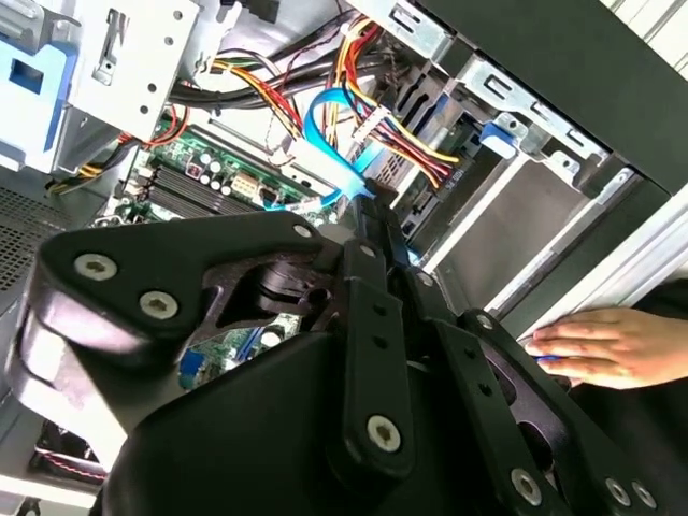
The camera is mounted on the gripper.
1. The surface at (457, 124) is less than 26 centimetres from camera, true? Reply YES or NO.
YES
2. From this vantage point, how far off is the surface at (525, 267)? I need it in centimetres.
~22.4 centimetres
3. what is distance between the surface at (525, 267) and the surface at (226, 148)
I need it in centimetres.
~23.8 centimetres
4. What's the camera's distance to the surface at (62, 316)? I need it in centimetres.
~6.6 centimetres
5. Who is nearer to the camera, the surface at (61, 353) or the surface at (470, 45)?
The surface at (61, 353)
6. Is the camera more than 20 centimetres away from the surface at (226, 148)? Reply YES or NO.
YES
